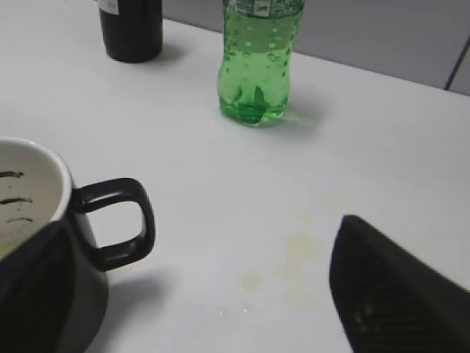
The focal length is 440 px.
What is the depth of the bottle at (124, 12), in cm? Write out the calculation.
True size: about 5.5 cm
Edges: (100, 13), (161, 12)
Size in pixels = sqrt((161 - 100)^2 + (13 - 12)^2) = 61 px
Distance from the camera = focal length * true size / size in pixels = 440 * 5.5 / 61 = 39.7 cm
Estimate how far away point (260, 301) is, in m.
0.24
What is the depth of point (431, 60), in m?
0.40
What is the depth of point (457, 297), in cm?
8.1
